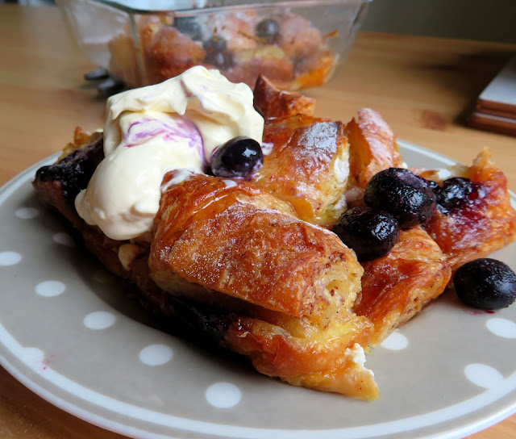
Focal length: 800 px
Query: Quick one: the spot at pixel (27,150) or the spot at pixel (418,186), which is farther out from the camera?
Result: The spot at pixel (27,150).
Query: What's the z-distance of the blueberry at (401,196) from the camera? In cm, please.
Result: About 17.9 centimeters.
Query: Quick one: depth of the spot at pixel (31,266)? In cm, please.
Result: About 18.2 centimeters.
